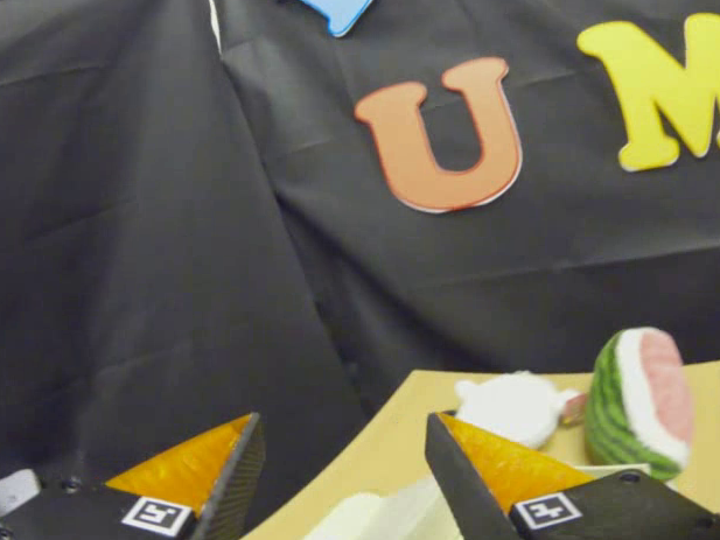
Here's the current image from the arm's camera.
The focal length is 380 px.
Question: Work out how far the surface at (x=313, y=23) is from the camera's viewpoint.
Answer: About 29.0in.

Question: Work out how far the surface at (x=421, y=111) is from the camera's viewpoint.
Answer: About 27.4in.

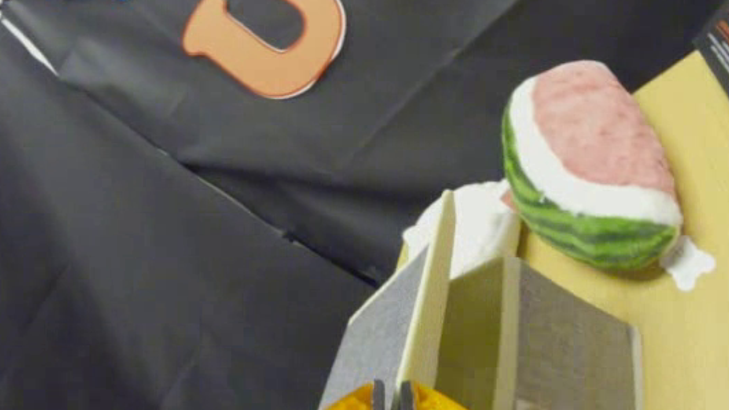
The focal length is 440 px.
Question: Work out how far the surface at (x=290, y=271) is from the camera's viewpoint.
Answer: About 40.8in.

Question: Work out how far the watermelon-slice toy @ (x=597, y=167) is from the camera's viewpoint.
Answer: About 12.6in.

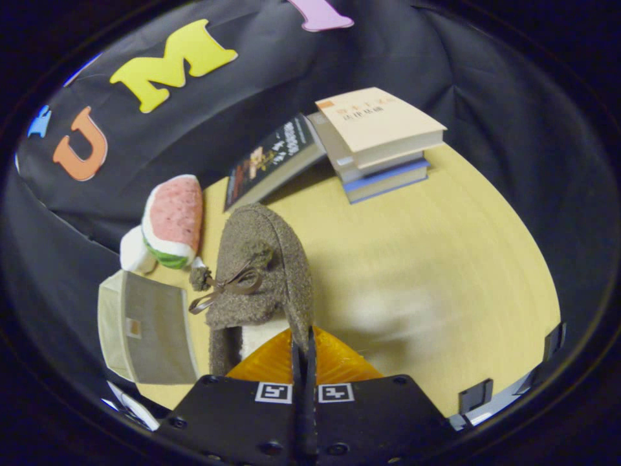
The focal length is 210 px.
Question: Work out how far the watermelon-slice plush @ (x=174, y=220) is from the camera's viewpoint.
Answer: About 15.8in.

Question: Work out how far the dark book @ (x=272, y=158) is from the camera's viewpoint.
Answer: About 15.4in.

